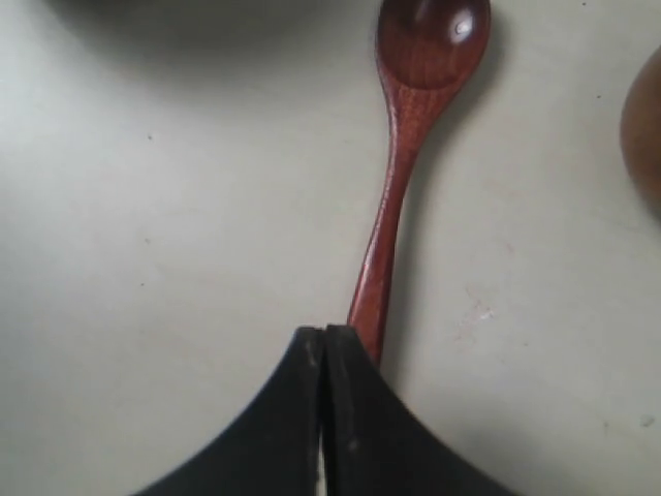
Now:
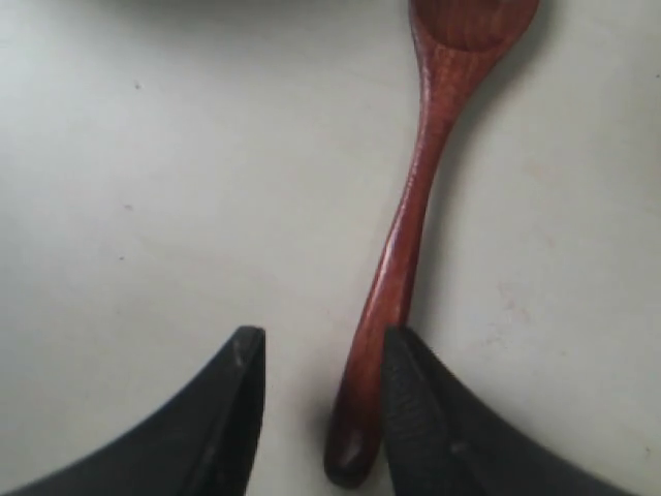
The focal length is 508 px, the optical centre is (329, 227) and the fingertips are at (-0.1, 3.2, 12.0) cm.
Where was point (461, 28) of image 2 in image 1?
[422, 69]
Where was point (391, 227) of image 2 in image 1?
[369, 243]
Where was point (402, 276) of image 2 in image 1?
[379, 284]
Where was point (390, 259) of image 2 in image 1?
[369, 270]
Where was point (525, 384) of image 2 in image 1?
[493, 373]
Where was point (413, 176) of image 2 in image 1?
[385, 199]
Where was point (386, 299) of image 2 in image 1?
[367, 304]
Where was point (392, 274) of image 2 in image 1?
[371, 283]
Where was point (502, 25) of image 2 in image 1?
[457, 64]
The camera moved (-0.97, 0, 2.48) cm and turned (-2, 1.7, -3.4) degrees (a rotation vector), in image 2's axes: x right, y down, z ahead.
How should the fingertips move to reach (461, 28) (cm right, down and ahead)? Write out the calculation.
Same point in image 1: (422, 69)
Lens distortion: small
Without the rotation = (422, 69) rotated by (2, -1.7, 3.4) degrees = (417, 56)
Shift in x = 417 - 461 = -44 px
Pixels from centre = 417 - 329 = 88 px
Depth = (focal length · move right - pixels from centre · move ahead) / shift = (508 · (-0.97) - 88 · 2.48) / (-44) = (-492.76 - 218.24) / (-44) = -711 / (-44) = 16.2 cm
Right of the camera = (x - centre x) · depth / focal length = (461 - 329) · 16.2 / 508 = 4.2 cm
Down from the camera = (y - centre y) · depth / focal length = (28 - 227) · 16.2 / 508 = -6.3 cm
From the fingertips = (right, down, depth) - fingertips = (4.2, -6.3, 16.2) - (-0.1, 3.2, 12.0) = (4.3, -9.5, 4.2) cm
Would closing now pinch that exact spot? no
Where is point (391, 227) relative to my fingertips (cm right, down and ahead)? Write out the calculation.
Same point in image 1: (369, 243)
Lens distortion: small
Without the rotation = (369, 243) rotated by (2, -1.7, 3.4) degrees = (353, 227)
Shift in x = 353 - 391 = -38 px
Pixels from centre = 353 - 329 = 24 px
Depth = (focal length · move right - pixels from centre · move ahead) / shift = (508 · (-0.97) - 24 · 2.48) / (-38) = (-492.76 - 59.52) / (-38) = -552.28 / (-38) = 14.5 cm
Right of the camera = (x - centre x) · depth / focal length = (391 - 329) · 14.5 / 508 = 1.8 cm
Down from the camera = (y - centre y) · depth / focal length = (227 - 227) · 14.5 / 508 = 0.0 cm
From the fingertips = (right, down, depth) - fingertips = (1.8, 0.0, 14.5) - (-0.1, 3.2, 12.0) = (1.9, -3.2, 2.5) cm
Would closing now pinch that exact spot? no
